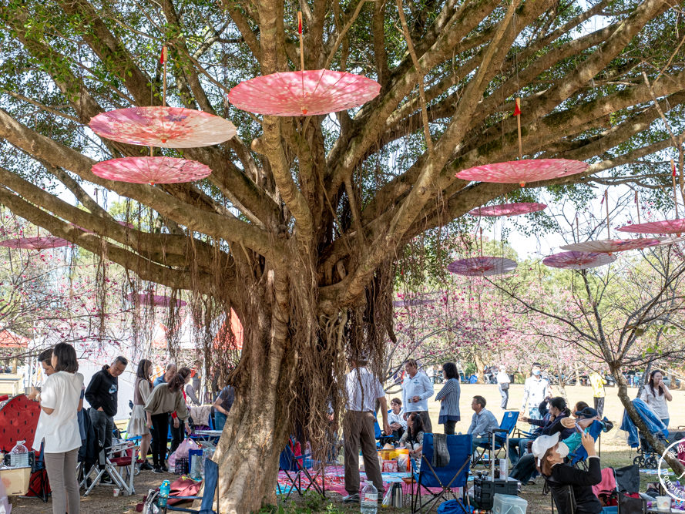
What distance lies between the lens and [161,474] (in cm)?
836

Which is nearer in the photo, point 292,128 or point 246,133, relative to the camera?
point 292,128

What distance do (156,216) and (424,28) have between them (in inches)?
146

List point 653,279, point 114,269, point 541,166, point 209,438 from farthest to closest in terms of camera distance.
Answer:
point 114,269
point 653,279
point 209,438
point 541,166

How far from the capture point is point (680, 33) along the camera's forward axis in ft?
19.0

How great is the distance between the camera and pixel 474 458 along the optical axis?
845 centimetres

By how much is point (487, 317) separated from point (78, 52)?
10.6 metres

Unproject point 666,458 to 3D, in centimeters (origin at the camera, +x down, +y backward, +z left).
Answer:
(209, -670, -337)

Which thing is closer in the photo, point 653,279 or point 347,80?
point 347,80

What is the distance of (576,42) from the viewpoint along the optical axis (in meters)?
5.38

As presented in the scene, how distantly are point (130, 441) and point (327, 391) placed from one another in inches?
102

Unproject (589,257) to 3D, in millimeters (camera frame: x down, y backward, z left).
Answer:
(0, -7903, -3027)

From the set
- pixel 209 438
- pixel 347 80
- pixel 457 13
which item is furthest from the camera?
pixel 209 438

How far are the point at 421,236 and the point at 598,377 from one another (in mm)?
8581

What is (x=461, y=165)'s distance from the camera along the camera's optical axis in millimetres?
5132

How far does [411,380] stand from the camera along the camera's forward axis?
9202mm

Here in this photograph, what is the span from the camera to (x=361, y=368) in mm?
7147

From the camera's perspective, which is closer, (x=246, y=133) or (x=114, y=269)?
(x=246, y=133)

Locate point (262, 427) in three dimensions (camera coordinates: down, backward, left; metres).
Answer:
(1.54, -5.88, 0.73)

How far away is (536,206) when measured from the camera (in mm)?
6459

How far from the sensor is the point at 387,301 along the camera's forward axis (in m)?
6.29

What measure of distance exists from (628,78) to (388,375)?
6.86 metres

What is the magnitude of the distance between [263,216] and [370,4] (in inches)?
98.4
